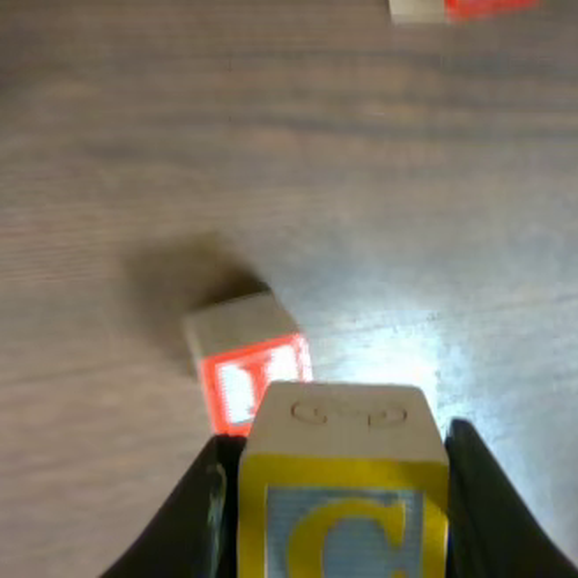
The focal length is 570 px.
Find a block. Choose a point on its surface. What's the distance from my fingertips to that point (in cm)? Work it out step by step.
Where the fingertips would meet: pixel (322, 464), depth ≈ 9.5 cm
Block: pixel (346, 460), depth ≈ 7.5 cm
Ahead = object depth - fingertip depth = 7.5 - 9.5 = -2.0 cm
Right of the fingertips ≈ 0.3 cm
Down from the fingertips ≈ -0.7 cm
Straight-line distance = √(ahead² + right² + down²) = √((-2.0)² + 0.3² + (-0.7)²) = 2.1 cm
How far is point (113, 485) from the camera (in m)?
0.191
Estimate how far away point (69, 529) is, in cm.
19.1
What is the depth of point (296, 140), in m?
0.172
